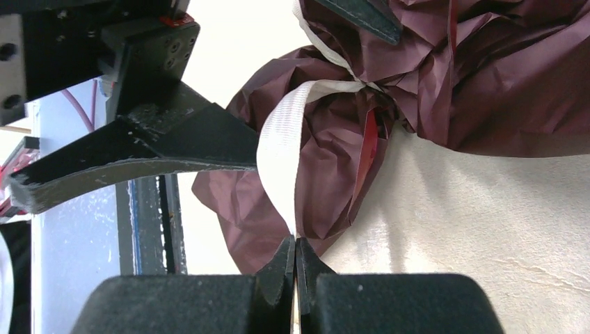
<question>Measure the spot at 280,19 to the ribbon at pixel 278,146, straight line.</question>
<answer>Approximately 17.2 cm</answer>
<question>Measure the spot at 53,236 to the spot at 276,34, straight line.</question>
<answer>Approximately 63.4 cm</answer>
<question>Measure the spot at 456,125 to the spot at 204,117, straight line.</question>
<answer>Approximately 13.4 cm</answer>
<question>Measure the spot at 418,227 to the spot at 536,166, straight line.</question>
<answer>Approximately 6.7 cm</answer>
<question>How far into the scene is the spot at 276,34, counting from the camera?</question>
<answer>Approximately 26.2 cm</answer>
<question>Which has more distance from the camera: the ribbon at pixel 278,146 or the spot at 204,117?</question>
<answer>The spot at 204,117</answer>
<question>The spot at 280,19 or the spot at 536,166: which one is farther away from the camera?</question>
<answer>The spot at 280,19</answer>
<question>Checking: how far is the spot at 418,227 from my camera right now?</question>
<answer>Approximately 18.2 cm</answer>
